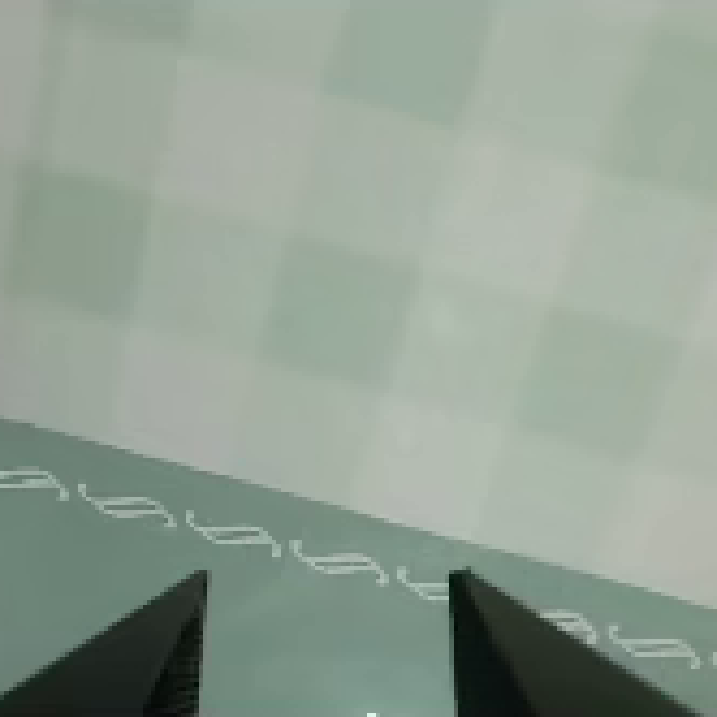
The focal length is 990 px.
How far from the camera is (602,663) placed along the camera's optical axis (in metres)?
0.150

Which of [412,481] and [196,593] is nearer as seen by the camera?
[196,593]

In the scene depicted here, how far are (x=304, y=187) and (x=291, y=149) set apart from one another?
0.038 ft

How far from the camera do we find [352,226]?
0.296 m

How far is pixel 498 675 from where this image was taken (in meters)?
0.160

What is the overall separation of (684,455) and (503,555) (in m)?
0.067

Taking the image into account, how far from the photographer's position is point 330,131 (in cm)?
28.8

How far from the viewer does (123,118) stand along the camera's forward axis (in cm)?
28.7

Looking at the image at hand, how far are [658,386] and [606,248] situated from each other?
0.048 metres

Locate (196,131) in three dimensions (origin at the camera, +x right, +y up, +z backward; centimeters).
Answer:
(-4.7, 6.5, -28.8)

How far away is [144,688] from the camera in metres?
0.142

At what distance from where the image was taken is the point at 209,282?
0.993ft

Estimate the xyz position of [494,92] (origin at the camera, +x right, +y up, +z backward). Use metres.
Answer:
(0.038, 0.074, -0.284)

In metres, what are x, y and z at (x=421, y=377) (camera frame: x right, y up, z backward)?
(0.020, -0.006, -0.312)

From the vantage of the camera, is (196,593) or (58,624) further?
(58,624)

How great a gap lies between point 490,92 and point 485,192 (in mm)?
28

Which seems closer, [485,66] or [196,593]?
[196,593]

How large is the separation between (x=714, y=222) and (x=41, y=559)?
0.241 m

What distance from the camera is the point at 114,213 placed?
0.973 ft

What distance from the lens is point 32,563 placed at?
1.094 feet

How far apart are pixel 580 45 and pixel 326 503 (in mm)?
159
